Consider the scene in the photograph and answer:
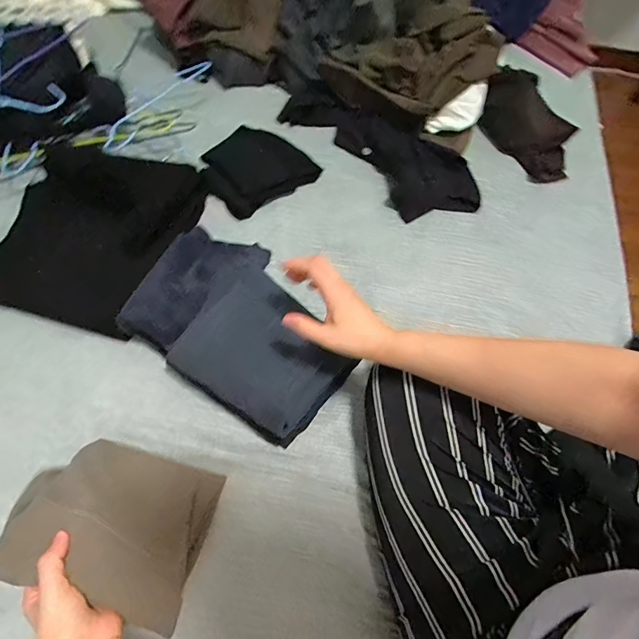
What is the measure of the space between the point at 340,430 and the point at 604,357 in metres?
0.32

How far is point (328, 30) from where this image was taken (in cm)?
78.2

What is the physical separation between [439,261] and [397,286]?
9.1cm

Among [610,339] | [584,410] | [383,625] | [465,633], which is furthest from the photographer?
[610,339]

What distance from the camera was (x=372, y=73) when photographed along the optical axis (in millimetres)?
741

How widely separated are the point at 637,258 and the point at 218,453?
61.07 inches

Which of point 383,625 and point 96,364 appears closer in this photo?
point 383,625

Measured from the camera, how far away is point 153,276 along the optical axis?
1.870ft

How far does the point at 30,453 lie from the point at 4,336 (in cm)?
18.9

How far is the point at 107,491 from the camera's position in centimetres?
42.8

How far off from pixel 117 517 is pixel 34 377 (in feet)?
0.94

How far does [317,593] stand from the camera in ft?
1.60

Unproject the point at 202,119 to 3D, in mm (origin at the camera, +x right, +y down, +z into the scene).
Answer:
(-222, -378, 750)

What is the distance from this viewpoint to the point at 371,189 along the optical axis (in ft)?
2.40

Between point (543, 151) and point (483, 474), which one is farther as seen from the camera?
point (543, 151)

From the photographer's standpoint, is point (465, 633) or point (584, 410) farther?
point (465, 633)

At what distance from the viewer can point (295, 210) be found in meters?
0.70

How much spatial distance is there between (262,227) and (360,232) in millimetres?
169

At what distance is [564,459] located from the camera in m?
0.49

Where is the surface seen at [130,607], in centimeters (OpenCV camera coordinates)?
(-17.4, 26.5, 36.6)

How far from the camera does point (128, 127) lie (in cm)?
70.6

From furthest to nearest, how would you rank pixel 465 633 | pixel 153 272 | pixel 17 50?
pixel 17 50, pixel 153 272, pixel 465 633

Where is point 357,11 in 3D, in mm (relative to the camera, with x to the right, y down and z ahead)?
(73, -586, 755)
